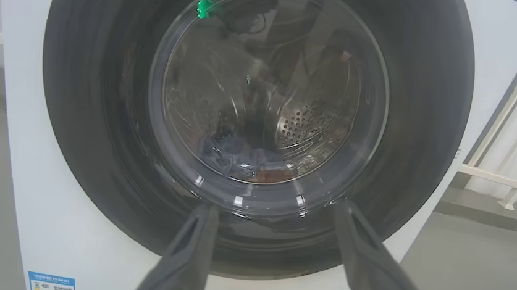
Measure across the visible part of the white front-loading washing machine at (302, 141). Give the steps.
Actual size ~ 57.6 cm
Edges: (10, 141), (474, 141)
Size in pixels = 474 - 10 = 464 px
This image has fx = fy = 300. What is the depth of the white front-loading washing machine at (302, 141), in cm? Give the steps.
Depth = focal length * actual size / size in pixels = 300 * 57.6 / 464 = 37.2 cm
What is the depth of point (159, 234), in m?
0.379
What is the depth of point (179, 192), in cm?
38.2
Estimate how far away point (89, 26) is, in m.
0.270
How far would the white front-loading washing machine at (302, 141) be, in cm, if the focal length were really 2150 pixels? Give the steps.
Depth = focal length * actual size / size in pixels = 2150 * 57.6 / 464 = 266.9 cm
